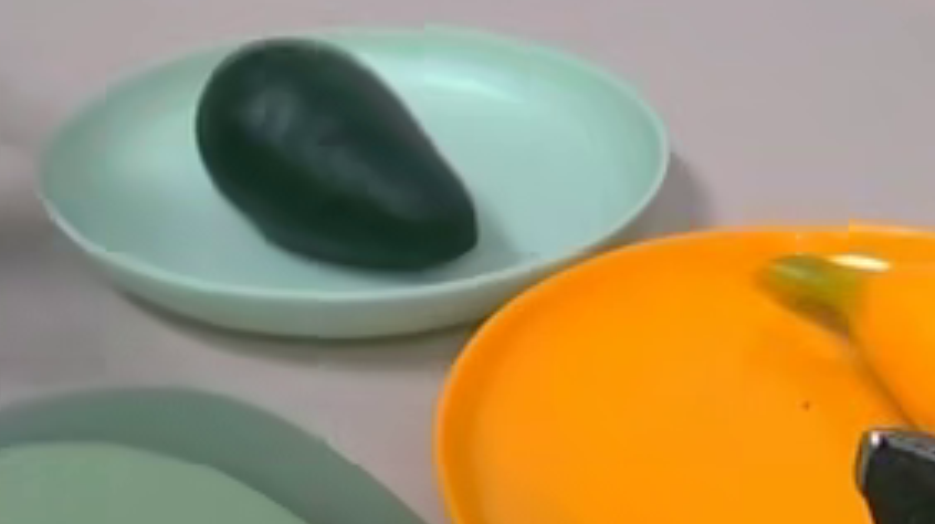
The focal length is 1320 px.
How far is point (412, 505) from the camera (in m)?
0.293
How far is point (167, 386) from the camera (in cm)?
33.7
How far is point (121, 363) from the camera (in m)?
0.348
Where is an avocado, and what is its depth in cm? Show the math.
Position in the image: (313, 147)
Edges: (266, 236), (399, 102)
Size in the image = sqrt((399 - 266)^2 + (236 - 102)^2) = 189 px
Physical size: about 5.4 cm
Depth = focal length * physical size / size in the image = 1320 * 5.4 / 189 = 37.7 cm
